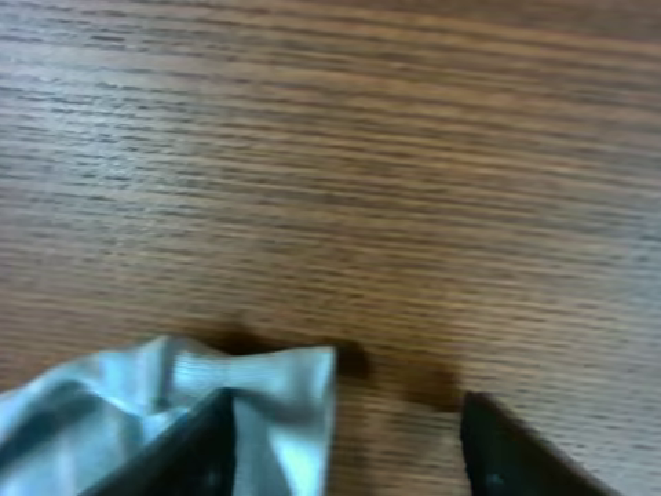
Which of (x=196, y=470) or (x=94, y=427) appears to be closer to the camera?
(x=196, y=470)

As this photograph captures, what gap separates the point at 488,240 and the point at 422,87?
0.034 meters

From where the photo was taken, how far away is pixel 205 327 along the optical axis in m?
0.103

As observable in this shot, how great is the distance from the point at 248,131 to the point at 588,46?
0.229ft

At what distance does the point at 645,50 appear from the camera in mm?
82

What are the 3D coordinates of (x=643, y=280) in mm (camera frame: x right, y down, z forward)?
(67, 7, 90)

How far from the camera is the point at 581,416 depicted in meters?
0.098

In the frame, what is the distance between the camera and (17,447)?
98mm

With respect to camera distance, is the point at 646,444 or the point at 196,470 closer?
the point at 196,470

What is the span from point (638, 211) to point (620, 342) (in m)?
0.029

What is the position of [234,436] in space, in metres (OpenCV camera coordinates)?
(-0.020, 0.039, 0.094)

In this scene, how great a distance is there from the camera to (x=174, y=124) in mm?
95

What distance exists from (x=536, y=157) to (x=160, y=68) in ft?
0.260

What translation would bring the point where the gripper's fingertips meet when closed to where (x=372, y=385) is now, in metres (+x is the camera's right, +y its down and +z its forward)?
(0.004, -0.003, 0.007)

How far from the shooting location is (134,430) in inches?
3.84

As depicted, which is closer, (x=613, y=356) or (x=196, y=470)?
(x=196, y=470)

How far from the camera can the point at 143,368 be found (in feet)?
0.314

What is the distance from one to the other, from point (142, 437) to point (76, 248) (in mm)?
44

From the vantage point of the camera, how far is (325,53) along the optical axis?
3.51 inches

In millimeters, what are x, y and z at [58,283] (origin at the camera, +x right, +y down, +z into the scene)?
(-62, 8, 105)

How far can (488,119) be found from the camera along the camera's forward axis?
88mm

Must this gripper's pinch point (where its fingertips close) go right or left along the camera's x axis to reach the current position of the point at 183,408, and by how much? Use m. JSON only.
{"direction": "left", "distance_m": 0.037}

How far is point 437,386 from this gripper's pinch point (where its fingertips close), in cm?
1.9

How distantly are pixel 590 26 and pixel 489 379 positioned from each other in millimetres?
76
